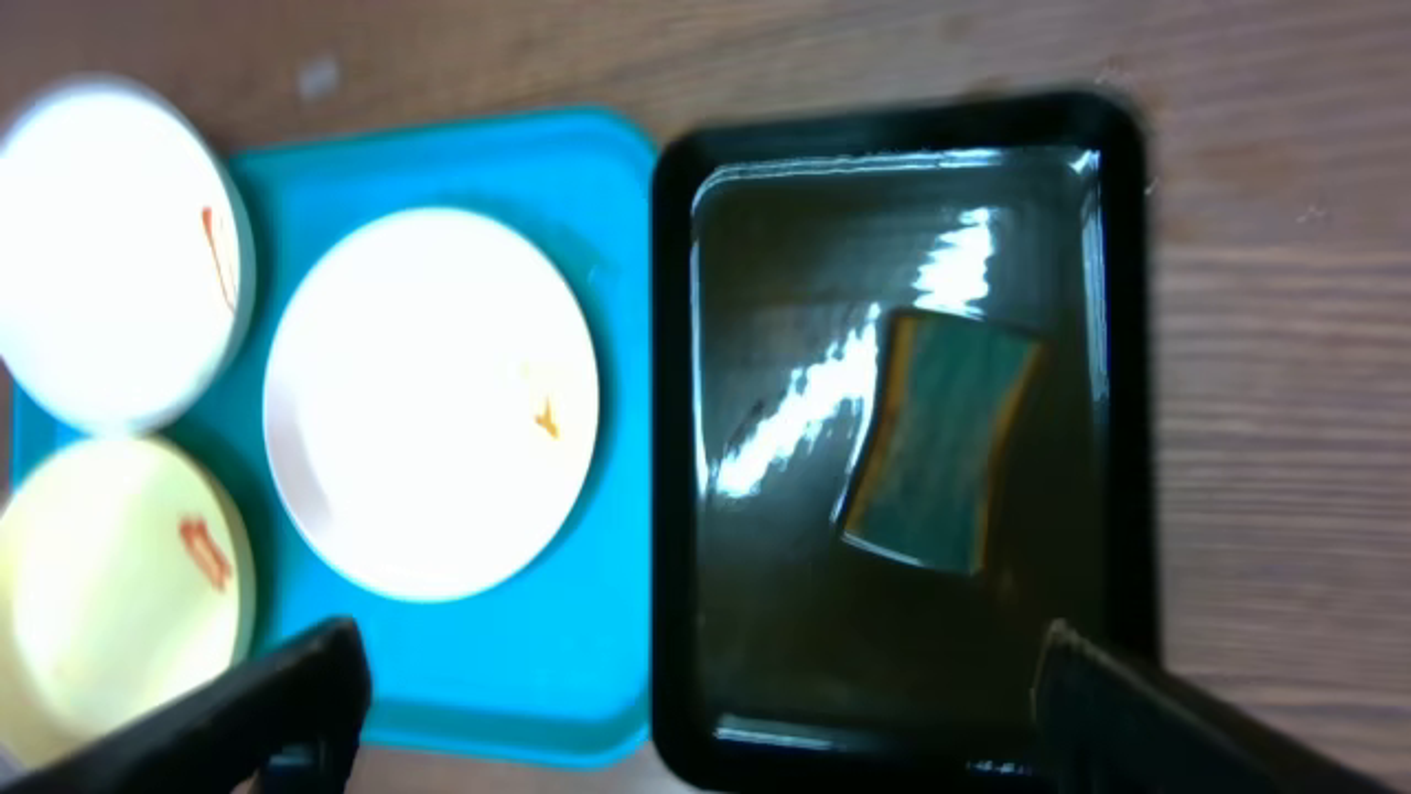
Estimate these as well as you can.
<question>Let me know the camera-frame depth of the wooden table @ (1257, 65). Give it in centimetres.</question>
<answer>The camera sees the wooden table @ (1257, 65) at a depth of 27.6 centimetres.</answer>
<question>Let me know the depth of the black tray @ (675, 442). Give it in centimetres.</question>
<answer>The camera sees the black tray @ (675, 442) at a depth of 32.0 centimetres.</answer>
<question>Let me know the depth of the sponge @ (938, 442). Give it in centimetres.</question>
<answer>The camera sees the sponge @ (938, 442) at a depth of 29.7 centimetres.</answer>
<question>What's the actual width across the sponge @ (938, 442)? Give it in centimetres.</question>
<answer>To grasp the sponge @ (938, 442), the gripper must open about 5.3 centimetres.</answer>
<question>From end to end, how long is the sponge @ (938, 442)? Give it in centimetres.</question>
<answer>The length of the sponge @ (938, 442) is about 10.4 centimetres.</answer>
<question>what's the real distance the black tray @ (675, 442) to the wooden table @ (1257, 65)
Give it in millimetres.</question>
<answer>The black tray @ (675, 442) and the wooden table @ (1257, 65) are 276 millimetres apart.</answer>
